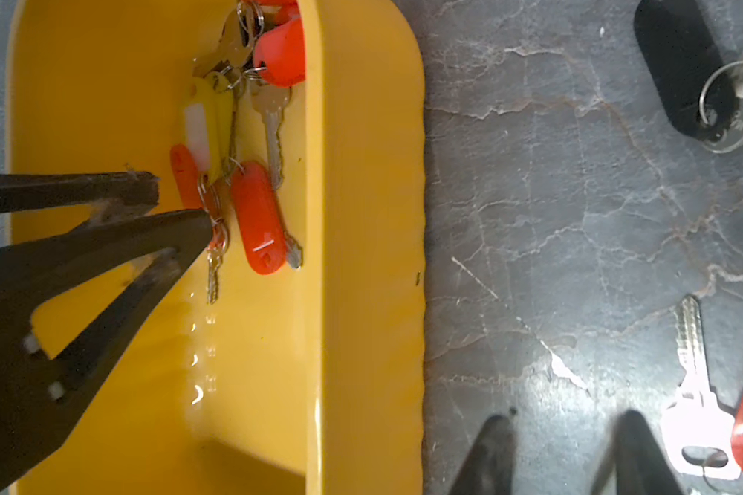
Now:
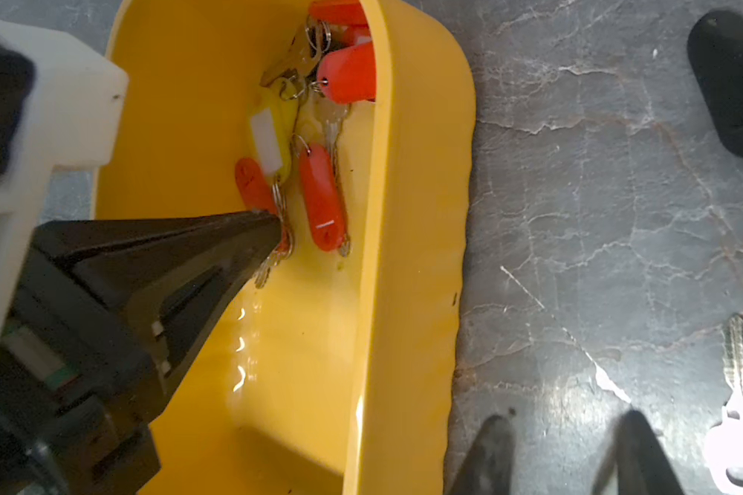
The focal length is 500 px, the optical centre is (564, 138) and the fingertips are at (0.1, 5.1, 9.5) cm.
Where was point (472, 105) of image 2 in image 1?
[421, 87]
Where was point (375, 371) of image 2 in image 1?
[329, 368]
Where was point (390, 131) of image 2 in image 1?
[324, 107]
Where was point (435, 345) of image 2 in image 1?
[396, 332]
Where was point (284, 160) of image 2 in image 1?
[222, 154]
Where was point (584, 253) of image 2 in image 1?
[536, 240]
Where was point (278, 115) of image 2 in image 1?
[213, 109]
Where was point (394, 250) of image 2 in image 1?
[338, 239]
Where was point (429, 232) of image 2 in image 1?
[381, 214]
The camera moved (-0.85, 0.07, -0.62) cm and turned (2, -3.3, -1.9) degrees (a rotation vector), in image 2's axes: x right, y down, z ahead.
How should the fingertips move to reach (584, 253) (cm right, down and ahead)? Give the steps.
In image 1: (536, 240)
Lens distortion: small
With the camera's turn undone = (536, 240) rotated by (-2, 3.3, 1.9) degrees = (561, 258)
Parallax in x = 561 - 584 = -23 px
Pixels from centre = 561 - 564 = -3 px
Depth = (focal length * move right - pixels from centre * move ahead) / parallax = (500 * (-0.85) - (-3) * (-0.62)) / (-23) = (-425 - 1.86) / (-23) = -426.86 / (-23) = 18.6 cm
Right of the camera ≈ 0.8 cm
Down from the camera ≈ 4.0 cm
From the fingertips = (right, down, depth) - fingertips = (0.8, 4.0, 18.6) - (0.1, 5.1, 9.5) = (0.7, -1.1, 9.1) cm
Between the fingers? no
